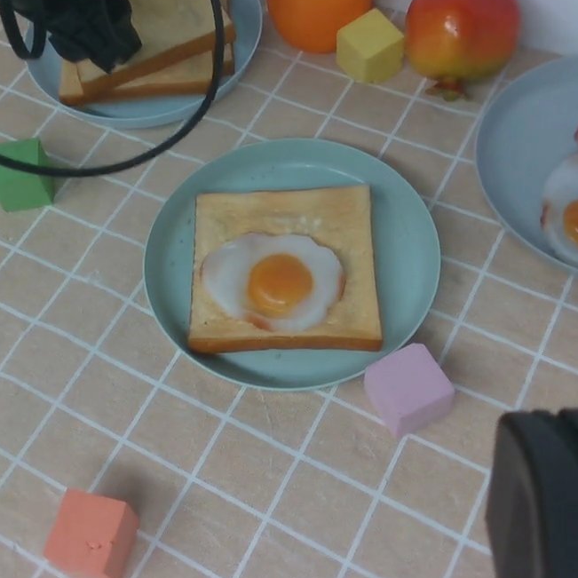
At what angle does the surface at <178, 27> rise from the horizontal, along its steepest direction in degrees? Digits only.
1
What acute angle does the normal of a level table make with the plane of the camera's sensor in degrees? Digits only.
60
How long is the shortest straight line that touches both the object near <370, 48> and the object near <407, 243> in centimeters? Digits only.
7.0
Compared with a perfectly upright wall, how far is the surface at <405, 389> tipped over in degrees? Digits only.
88
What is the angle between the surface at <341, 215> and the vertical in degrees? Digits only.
88
